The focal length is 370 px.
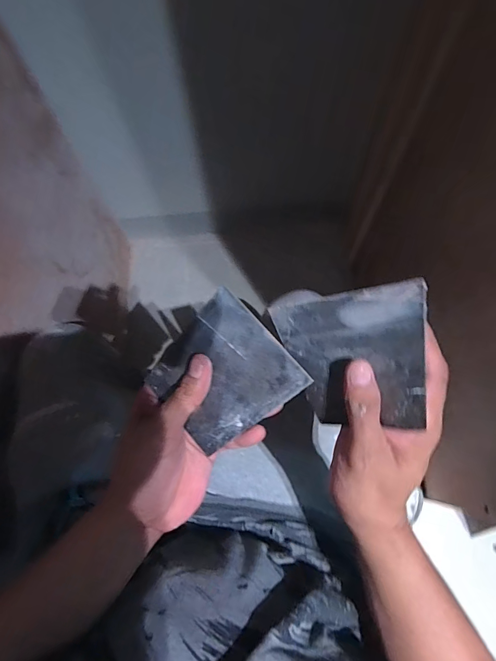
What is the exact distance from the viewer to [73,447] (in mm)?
438

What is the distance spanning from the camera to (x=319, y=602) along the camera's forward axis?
0.311 meters

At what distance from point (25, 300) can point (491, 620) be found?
1.158 m

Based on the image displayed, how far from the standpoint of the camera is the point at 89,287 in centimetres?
78.6

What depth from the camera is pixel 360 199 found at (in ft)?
2.775

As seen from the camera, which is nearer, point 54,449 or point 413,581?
point 413,581

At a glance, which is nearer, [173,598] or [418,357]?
[418,357]

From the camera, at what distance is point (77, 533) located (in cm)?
27.3

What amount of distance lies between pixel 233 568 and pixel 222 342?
8.14 inches

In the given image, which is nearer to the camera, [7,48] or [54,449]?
[54,449]

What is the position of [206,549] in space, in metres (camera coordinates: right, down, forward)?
(-0.042, 0.222, 0.376)

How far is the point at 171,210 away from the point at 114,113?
0.897 ft

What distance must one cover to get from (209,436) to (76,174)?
2.256 ft

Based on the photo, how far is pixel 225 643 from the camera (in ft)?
0.883

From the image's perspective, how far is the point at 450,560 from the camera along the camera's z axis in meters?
0.875

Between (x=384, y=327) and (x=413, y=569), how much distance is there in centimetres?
17.8

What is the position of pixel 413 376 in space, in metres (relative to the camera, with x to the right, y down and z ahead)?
(0.107, 0.030, 0.239)

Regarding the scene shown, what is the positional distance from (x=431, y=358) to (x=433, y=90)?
51.2cm

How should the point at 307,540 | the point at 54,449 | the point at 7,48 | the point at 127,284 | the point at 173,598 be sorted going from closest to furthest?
the point at 173,598 → the point at 307,540 → the point at 54,449 → the point at 7,48 → the point at 127,284

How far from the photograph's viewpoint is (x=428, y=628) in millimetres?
262

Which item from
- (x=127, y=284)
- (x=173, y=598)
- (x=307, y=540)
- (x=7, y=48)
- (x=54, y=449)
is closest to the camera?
(x=173, y=598)

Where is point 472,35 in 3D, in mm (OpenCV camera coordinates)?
(283, -373, 469)

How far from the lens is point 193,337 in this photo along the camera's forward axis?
286 millimetres
